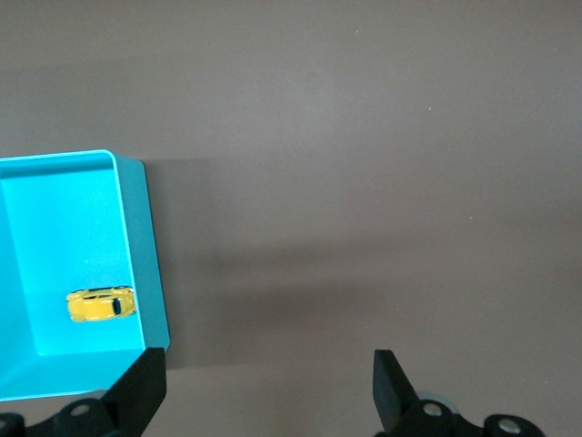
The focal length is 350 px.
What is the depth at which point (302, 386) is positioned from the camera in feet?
1.917

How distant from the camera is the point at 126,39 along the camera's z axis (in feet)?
1.622

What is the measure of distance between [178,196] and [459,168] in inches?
16.63

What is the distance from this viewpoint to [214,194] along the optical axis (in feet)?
1.742

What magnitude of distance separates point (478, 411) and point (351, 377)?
0.226 m

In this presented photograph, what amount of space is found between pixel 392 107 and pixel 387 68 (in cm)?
5.4

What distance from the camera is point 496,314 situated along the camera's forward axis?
560mm

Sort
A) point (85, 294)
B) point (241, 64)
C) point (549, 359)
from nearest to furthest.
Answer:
point (241, 64), point (85, 294), point (549, 359)

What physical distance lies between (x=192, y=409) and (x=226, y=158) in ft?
1.389

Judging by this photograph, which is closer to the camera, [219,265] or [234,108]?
[234,108]

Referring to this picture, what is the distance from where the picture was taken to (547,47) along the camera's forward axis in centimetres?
49.1

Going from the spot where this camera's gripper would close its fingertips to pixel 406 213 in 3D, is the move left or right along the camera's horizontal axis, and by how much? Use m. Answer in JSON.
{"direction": "right", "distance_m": 0.180}

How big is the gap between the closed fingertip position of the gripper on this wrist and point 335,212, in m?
0.385

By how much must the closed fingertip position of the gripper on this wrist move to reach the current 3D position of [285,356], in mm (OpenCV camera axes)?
(-4, 157, 411)

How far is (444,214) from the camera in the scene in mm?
533

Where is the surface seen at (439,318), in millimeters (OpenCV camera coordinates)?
(233, 153, 561)

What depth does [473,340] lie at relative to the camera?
1.862 feet

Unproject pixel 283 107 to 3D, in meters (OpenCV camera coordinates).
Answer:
(-0.015, -0.165, 0.508)

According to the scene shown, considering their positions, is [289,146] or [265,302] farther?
[265,302]

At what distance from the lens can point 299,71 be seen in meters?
0.500

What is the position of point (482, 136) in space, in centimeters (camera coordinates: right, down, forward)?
(27.6, -12.6, 51.3)

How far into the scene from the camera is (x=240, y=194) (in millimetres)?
530

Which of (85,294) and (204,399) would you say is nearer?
(85,294)

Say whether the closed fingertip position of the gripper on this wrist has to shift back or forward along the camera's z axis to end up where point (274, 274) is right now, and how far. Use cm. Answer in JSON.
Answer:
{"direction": "forward", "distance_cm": 38.7}

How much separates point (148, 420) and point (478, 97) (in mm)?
553

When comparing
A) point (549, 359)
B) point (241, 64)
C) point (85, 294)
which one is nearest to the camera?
point (241, 64)

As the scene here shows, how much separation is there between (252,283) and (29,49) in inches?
18.32
